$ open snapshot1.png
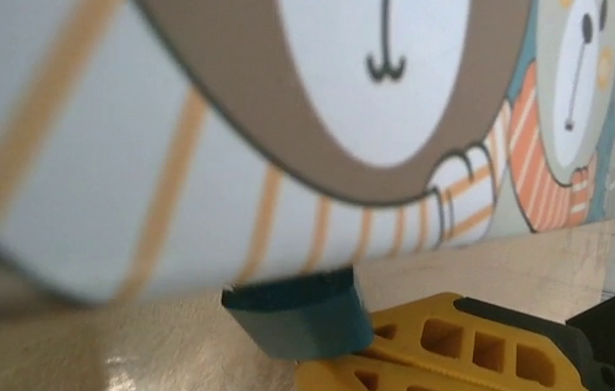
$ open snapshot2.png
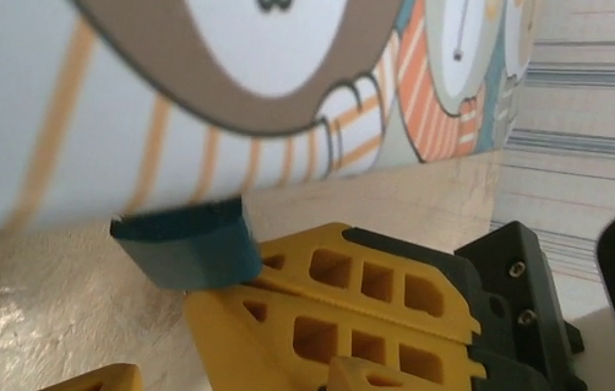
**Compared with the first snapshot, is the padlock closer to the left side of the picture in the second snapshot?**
yes

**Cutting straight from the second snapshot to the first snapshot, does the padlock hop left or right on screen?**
right

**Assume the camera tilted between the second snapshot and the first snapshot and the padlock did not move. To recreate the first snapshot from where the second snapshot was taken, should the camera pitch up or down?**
up

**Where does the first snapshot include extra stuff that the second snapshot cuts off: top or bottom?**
top

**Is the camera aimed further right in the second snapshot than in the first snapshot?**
yes

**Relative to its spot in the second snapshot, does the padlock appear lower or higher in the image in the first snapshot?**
lower

